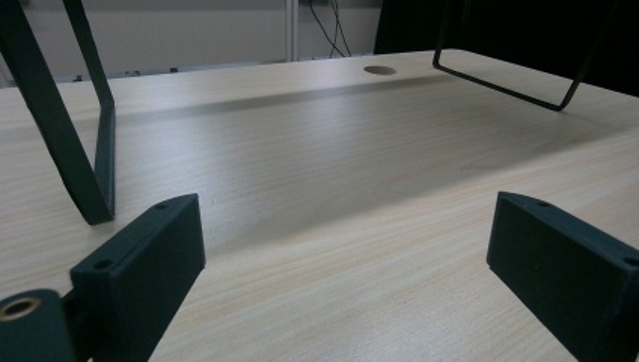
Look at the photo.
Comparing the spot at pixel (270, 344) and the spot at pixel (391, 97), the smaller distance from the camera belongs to the spot at pixel (270, 344).
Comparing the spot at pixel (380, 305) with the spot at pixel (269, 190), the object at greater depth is the spot at pixel (269, 190).
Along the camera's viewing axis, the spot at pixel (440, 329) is 16 cm out.
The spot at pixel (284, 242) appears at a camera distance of 21 cm.
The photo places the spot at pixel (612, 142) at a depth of 37 cm.
